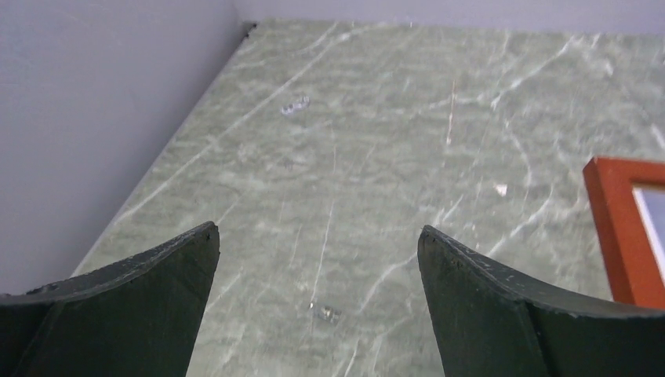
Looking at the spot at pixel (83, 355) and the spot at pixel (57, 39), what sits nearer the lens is the spot at pixel (83, 355).
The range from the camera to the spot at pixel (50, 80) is twenty-seven centimetres.
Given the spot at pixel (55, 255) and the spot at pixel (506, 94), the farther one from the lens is the spot at pixel (506, 94).
